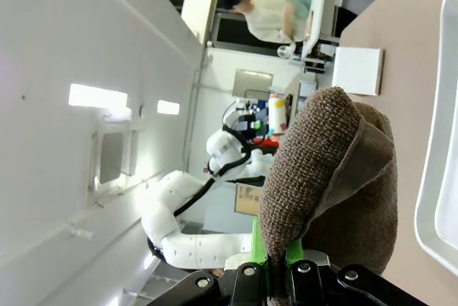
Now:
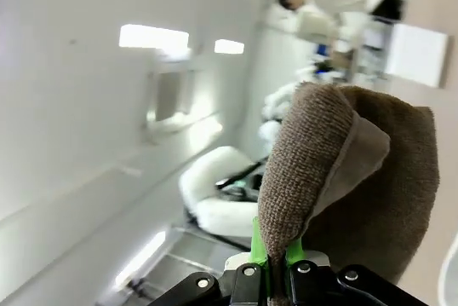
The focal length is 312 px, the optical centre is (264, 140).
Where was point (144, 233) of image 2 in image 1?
[99, 298]
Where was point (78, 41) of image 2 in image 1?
[27, 96]
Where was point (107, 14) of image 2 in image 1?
[54, 70]
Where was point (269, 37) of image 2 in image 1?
[206, 96]
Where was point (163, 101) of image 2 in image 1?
[107, 163]
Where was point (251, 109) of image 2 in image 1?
[192, 169]
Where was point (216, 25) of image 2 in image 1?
[155, 86]
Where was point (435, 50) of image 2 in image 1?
[372, 63]
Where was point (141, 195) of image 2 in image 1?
[93, 259]
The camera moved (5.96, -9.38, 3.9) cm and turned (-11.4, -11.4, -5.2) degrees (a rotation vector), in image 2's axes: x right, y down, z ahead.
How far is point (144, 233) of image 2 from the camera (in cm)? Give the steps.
Match in image 1: (99, 298)
Lens distortion: too large to triangulate
Estimated depth ≈ 311.6 cm
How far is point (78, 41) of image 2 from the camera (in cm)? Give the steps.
Match in image 1: (27, 96)
Lens distortion: too large to triangulate
Estimated depth ≈ 171.8 cm
